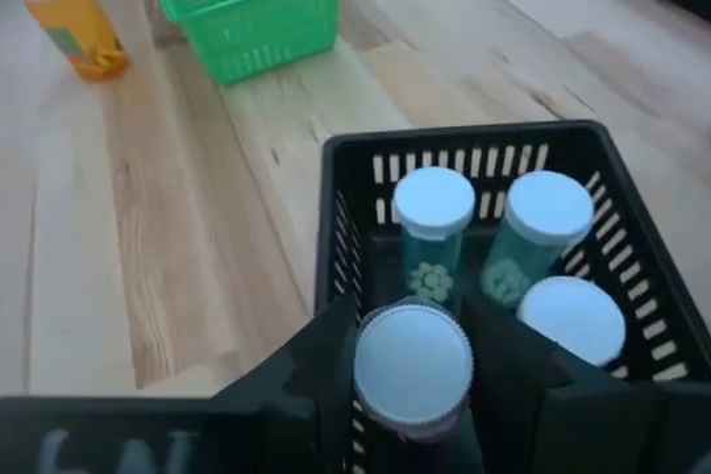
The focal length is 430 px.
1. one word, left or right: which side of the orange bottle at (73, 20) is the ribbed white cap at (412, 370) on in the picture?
Right.
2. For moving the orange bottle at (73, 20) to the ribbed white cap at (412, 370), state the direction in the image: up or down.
Down.
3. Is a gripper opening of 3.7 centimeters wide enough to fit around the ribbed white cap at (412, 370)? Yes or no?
Yes.
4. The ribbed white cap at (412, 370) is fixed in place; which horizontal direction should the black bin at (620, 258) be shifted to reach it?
Left.
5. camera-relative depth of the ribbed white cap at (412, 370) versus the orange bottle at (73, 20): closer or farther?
Closer.
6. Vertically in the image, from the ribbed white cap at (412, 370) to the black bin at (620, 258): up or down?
Up.
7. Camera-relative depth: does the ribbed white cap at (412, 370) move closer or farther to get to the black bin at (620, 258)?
Farther.
